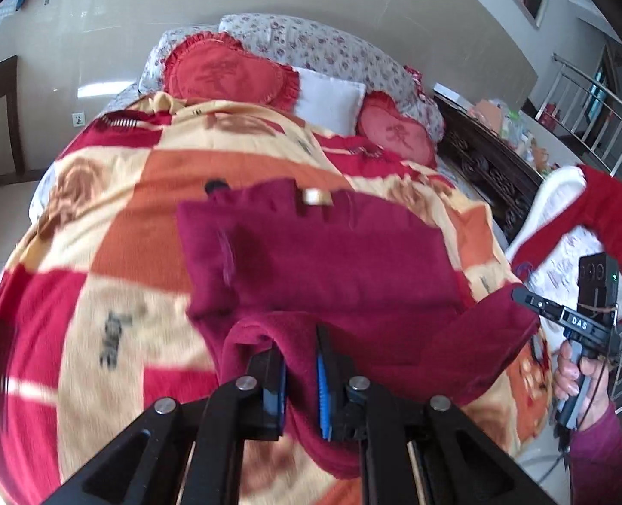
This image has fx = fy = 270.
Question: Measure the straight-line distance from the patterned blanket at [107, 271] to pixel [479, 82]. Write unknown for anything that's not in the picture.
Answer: roughly 2.116 meters

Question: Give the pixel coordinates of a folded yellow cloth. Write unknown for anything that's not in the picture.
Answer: unknown

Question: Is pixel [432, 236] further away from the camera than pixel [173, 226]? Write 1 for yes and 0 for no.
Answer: 1

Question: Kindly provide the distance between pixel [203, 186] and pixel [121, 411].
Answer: It's about 0.283 meters.

